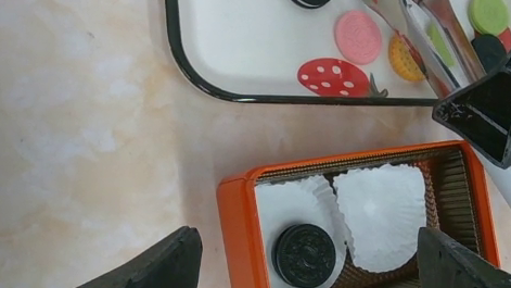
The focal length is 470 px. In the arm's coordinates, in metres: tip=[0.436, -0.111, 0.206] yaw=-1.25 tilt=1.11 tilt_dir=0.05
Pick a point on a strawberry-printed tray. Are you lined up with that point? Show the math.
Strawberry-printed tray: pixel (256, 53)
Where the gripper would land if lowered straight down: (177, 251)
Error right in the image ≈ 0.049 m
Error up in the image ≈ 0.145 m
Image right, in the arm's axes = (cos(yaw), sin(yaw)) = (cos(-1.25), sin(-1.25)) = (0.315, -0.949)
Image up, in the arm's axes = (-sin(yaw), cos(yaw)) = (0.949, 0.315)
Move = error right · image right + error up · image up = 0.049 · (0.315, -0.949) + 0.145 · (0.949, 0.315) = (0.153, -0.001) m
Goal = tip + move = (0.436, -0.111) + (0.153, -0.001) = (0.589, -0.112) m
Length of the move = √(0.153² + (-0.001)²) = 0.153 m
Lined up (within 0.02 m)? 0.153 ≥ 0.02, so no
